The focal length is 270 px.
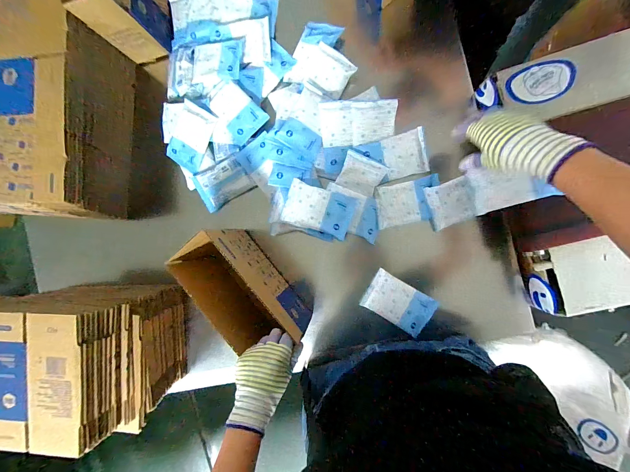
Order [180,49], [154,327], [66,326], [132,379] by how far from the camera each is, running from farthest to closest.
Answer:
[180,49], [154,327], [132,379], [66,326]

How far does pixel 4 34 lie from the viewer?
66.4 cm

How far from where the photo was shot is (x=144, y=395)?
0.534 meters

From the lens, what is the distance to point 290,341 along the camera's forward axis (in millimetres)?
435

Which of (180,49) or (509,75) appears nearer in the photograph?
(509,75)

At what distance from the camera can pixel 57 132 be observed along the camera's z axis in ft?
1.798

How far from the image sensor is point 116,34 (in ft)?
2.052

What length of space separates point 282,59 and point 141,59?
0.382 m

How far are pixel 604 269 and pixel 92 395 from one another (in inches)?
33.54

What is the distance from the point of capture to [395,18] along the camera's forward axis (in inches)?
23.94

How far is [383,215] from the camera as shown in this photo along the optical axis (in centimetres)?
55.5

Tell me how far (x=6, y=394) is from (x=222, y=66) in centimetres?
73.9

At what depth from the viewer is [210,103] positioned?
60.4 centimetres

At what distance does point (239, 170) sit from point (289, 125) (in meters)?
0.157

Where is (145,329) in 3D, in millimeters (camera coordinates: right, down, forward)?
(-338, 187, 542)

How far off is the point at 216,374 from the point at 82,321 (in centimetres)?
39.1

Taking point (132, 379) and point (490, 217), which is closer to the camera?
point (132, 379)

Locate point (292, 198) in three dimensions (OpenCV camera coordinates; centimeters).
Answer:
(-4.5, -7.6, 55.1)

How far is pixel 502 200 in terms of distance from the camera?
449mm

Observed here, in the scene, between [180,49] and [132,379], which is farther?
[180,49]

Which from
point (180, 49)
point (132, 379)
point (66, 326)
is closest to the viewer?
point (66, 326)

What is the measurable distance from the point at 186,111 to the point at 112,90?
20.5 centimetres

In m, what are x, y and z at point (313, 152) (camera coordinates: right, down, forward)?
(-0.002, -0.171, 0.559)
